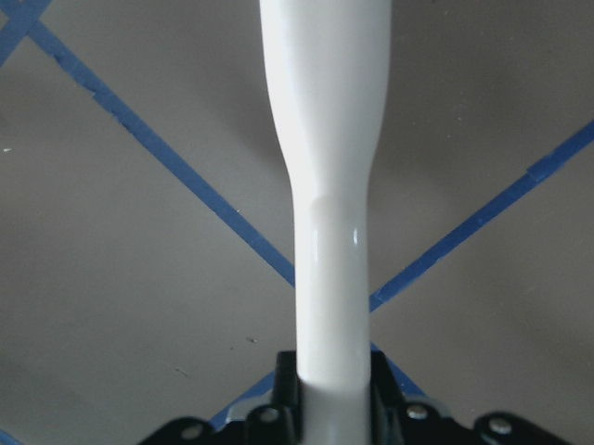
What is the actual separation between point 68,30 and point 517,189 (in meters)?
0.246

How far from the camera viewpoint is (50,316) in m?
0.264

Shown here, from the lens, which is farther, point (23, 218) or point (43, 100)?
point (23, 218)

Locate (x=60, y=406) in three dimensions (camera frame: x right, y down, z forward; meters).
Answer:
(-0.163, 0.127, 0.288)

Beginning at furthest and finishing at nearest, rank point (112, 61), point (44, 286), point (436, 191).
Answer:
point (44, 286) → point (436, 191) → point (112, 61)

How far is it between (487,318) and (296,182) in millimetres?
190

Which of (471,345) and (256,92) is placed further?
(471,345)

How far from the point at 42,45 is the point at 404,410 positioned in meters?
0.228

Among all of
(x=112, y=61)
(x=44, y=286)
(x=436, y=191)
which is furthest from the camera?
(x=44, y=286)

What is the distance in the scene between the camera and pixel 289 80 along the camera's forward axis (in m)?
0.125

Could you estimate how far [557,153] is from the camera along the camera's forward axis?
229mm

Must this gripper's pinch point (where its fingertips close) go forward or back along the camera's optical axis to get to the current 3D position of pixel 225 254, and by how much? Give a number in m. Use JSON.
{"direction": "forward", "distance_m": 0.090}

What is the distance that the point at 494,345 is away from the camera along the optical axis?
0.271m

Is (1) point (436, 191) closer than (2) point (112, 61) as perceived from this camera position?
No

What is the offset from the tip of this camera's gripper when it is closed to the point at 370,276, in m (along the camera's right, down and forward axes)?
(0.030, -0.026, 0.094)

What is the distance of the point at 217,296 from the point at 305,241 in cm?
14.4

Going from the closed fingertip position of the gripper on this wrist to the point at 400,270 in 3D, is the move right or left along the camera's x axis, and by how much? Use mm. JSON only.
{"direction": "right", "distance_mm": 47}

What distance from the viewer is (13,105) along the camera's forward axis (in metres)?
0.220

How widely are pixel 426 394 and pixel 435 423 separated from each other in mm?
193

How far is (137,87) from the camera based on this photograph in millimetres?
217

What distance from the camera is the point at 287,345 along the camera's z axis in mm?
271

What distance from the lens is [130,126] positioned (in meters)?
0.224

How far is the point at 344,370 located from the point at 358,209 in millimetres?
48

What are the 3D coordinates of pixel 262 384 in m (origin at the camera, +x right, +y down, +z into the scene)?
(-0.027, 0.108, 0.281)

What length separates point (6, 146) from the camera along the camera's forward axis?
227mm

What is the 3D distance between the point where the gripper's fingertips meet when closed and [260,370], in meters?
0.130

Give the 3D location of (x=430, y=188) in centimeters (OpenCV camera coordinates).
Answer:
(7.0, -1.7, 23.6)
